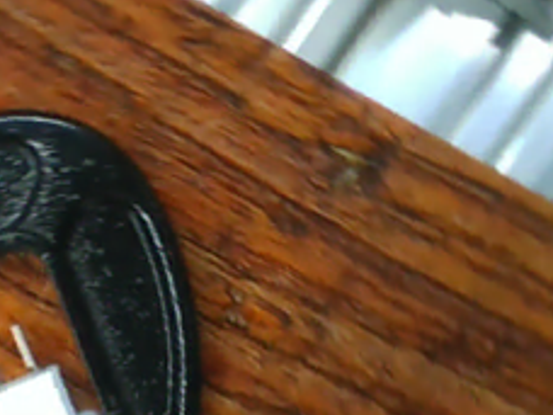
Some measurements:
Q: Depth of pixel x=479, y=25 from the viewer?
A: Around 37.3 centimetres.
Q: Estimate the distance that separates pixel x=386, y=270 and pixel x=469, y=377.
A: Around 4.4 centimetres.
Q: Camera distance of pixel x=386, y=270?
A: Around 36.8 centimetres.
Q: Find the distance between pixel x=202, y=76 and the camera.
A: Around 35.7 centimetres.
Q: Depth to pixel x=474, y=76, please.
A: Around 37.3 centimetres.
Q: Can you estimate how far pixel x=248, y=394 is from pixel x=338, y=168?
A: Around 7.9 centimetres.
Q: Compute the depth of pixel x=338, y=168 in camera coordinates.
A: Around 36.4 centimetres.
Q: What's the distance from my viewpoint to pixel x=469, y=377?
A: Around 37.3 centimetres.
